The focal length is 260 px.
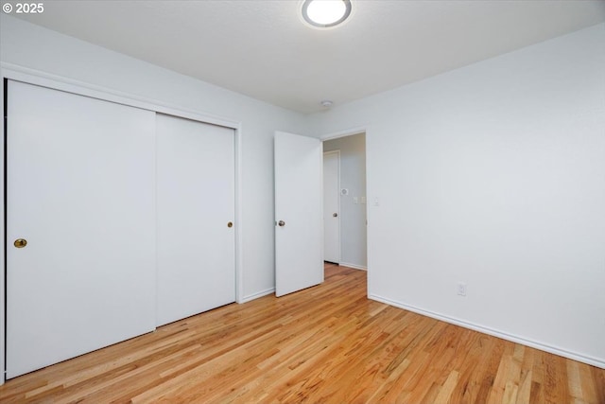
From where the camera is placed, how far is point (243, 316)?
8.82 feet

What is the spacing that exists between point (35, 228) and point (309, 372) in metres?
2.22

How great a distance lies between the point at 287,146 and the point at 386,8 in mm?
1890

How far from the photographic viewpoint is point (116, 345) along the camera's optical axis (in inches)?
85.0

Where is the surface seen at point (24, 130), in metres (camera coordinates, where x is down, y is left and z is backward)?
(-0.51, 1.96, -1.80)

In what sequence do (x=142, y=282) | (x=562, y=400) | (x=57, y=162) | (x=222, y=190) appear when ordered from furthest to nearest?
(x=222, y=190) > (x=142, y=282) > (x=57, y=162) > (x=562, y=400)

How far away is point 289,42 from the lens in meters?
2.02

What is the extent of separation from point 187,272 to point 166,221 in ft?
1.88

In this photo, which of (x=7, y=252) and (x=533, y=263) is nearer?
(x=7, y=252)

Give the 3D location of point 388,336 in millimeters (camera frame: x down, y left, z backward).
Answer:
(1202, -774, -2297)

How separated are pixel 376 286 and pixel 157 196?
8.55ft

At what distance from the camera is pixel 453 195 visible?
8.31 ft

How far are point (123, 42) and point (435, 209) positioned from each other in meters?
3.16

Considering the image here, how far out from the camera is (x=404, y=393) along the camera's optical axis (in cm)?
162

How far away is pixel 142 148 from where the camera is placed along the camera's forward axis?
2314mm

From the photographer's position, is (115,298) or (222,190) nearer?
(115,298)

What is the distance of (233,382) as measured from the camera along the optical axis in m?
1.72

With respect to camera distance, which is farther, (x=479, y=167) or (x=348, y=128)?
(x=348, y=128)

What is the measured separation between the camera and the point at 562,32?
194 cm

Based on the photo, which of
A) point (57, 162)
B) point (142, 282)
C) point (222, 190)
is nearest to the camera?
point (57, 162)

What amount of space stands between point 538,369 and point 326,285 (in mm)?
2249

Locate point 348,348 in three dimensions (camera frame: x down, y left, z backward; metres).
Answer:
(1.20, -0.38, -2.10)

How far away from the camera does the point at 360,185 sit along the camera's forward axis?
4.40m
